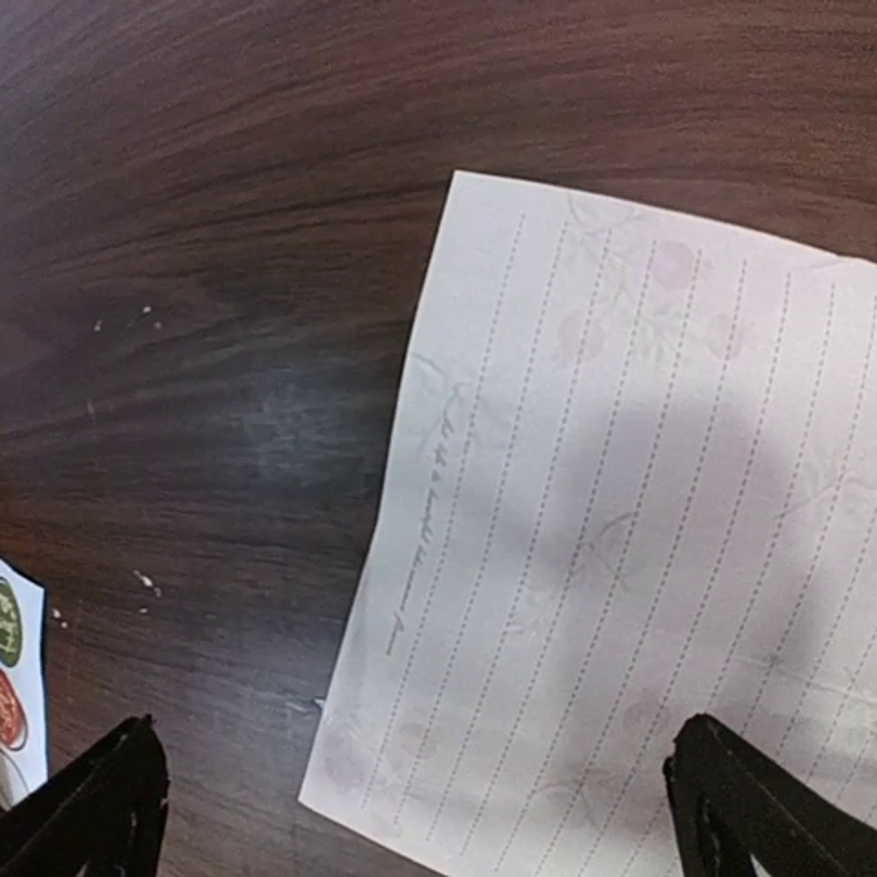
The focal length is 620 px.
Prompt: I need to center on the paper near 686,479. Shift left or right?
Response: The lateral correction needed for the paper near 686,479 is to the right.

Prompt: Tell me which way, left or right, the TCP should go for the green round sticker.
Response: The lateral correction needed for the green round sticker is to the left.

Prompt: How far does the TCP still need to travel forward to reach the level of the green round sticker? Give it in metres.
Response: The forward offset of the green round sticker from the gripper's fingertips along the gripper's axis is 0.076 m.

Prompt: How far is the paper near 686,479 in front of your fingers, counting only the direction they point? Give it in metres.
Response: Projected onto the approach axis, the distance from the fingertips to the paper near 686,479 comes to 0.023 m.

